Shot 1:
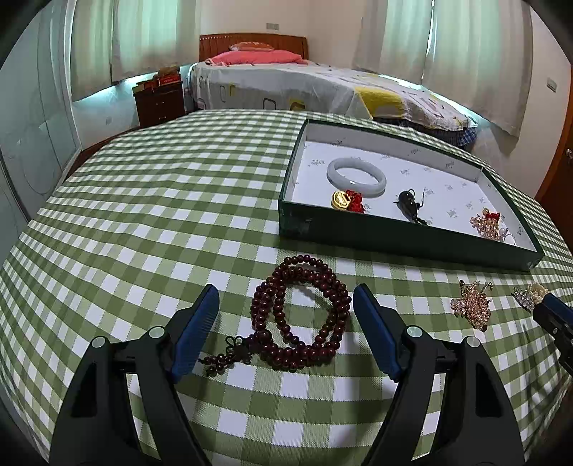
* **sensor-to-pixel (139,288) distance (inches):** 5
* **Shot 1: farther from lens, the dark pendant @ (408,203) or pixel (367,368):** dark pendant @ (408,203)
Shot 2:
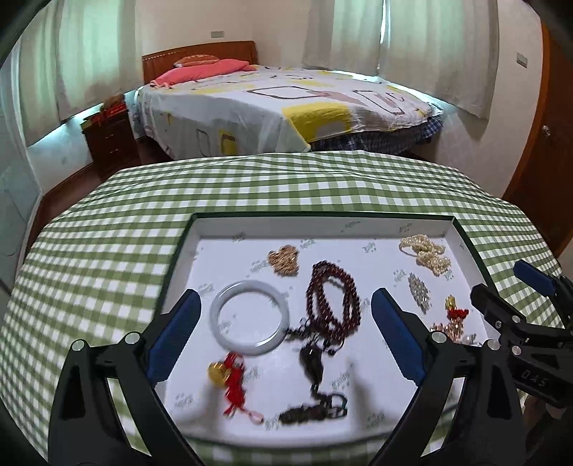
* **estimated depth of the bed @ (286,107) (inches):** 17
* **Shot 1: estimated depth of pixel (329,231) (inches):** 6
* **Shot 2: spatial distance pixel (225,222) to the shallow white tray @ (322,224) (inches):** 4
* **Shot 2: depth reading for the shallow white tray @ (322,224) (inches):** 9
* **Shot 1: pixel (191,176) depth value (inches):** 9
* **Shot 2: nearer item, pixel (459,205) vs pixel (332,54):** pixel (459,205)
